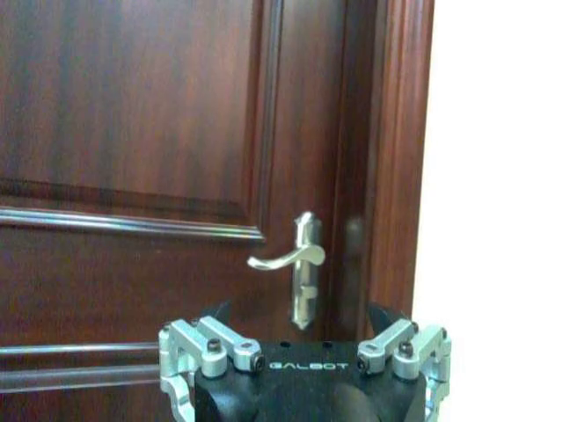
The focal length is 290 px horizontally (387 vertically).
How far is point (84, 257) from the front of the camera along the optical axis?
39.2 cm

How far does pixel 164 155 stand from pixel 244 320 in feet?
0.744

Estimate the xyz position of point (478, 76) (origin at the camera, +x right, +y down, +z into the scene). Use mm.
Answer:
(306, -164, 449)

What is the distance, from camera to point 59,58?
14.87 inches

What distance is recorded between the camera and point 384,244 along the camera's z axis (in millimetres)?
393

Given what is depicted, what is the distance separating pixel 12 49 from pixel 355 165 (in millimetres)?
474

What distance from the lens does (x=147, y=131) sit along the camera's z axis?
0.410 m

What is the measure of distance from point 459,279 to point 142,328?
0.491m

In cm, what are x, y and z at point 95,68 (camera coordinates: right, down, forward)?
(-26.3, -15.1, 39.0)

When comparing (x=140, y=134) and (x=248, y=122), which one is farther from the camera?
(x=248, y=122)

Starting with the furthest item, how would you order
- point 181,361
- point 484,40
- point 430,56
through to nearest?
point 484,40 → point 430,56 → point 181,361

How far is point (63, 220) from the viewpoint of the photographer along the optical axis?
38.4 centimetres

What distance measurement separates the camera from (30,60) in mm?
369

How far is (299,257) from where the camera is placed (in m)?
0.429

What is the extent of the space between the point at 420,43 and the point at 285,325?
1.238 ft

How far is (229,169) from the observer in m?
0.444

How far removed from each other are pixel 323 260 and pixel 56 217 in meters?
0.375

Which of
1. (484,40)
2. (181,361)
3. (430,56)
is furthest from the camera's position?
(484,40)

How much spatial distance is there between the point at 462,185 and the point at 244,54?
14.72 inches

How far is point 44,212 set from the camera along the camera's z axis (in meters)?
0.378

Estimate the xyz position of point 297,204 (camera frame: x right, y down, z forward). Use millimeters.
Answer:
(20, -12, 475)

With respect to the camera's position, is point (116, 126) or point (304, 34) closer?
point (116, 126)

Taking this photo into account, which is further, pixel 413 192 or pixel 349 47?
pixel 349 47
